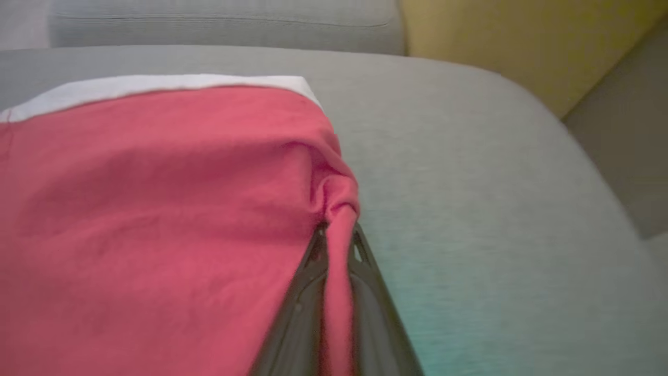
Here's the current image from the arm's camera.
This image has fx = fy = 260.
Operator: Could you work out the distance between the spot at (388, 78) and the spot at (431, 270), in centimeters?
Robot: Around 20.2 cm.
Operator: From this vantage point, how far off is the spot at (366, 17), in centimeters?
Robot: Around 40.2 cm.
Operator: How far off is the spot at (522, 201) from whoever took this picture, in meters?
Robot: Around 0.194 m.
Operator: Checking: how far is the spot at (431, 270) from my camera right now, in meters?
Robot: Around 0.149 m.
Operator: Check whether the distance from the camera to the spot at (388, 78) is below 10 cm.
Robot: No.
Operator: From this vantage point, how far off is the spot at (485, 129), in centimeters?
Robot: Around 23.9 cm.
